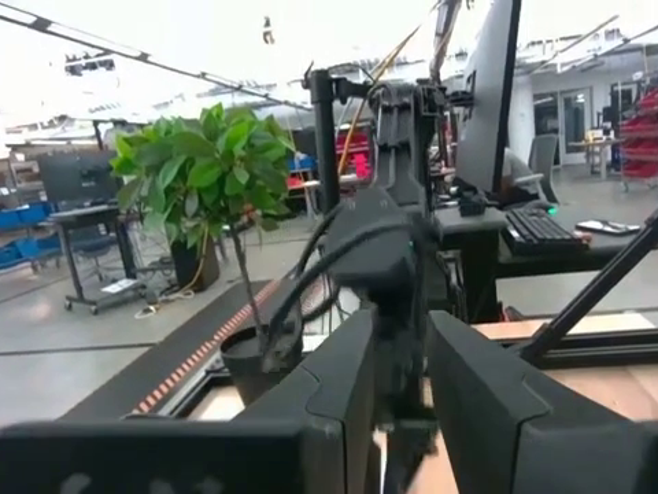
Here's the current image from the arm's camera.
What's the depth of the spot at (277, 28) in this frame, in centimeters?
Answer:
Approximately 493.1 centimeters.
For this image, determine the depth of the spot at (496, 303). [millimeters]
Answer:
Approximately 1050 millimeters.
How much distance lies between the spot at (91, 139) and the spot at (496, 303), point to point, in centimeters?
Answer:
Approximately 522.9 centimeters.
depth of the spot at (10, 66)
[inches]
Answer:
Approximately 183.5 inches.
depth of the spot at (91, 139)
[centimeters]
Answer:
Approximately 509.6 centimeters.
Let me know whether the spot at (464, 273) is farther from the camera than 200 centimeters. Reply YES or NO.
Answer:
NO.
